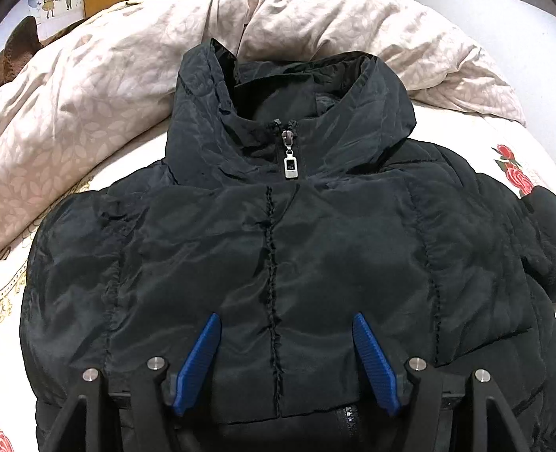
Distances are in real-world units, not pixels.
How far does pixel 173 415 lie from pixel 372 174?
0.20 metres

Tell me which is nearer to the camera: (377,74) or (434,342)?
(434,342)

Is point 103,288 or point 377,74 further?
point 377,74

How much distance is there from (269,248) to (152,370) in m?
0.08

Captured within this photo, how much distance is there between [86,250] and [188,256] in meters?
0.08

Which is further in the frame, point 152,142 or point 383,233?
point 152,142

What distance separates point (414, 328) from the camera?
0.332 ft

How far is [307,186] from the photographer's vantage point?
0.15m

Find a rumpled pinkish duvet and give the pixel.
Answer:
[72,110]

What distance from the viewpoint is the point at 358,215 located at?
0.14 m

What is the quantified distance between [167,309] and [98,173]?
292 millimetres

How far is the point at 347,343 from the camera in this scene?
0.10 m

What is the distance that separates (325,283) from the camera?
111 millimetres

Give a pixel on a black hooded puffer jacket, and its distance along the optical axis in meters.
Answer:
(328, 256), 0.119 meters

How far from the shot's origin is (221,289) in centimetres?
10.9

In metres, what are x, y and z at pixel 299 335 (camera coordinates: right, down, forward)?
(0.009, 0.047, 0.098)

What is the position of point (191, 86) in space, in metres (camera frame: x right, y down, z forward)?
(-0.093, -0.153, 0.222)

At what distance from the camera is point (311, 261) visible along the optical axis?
11.7 centimetres

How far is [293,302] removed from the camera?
0.11 m
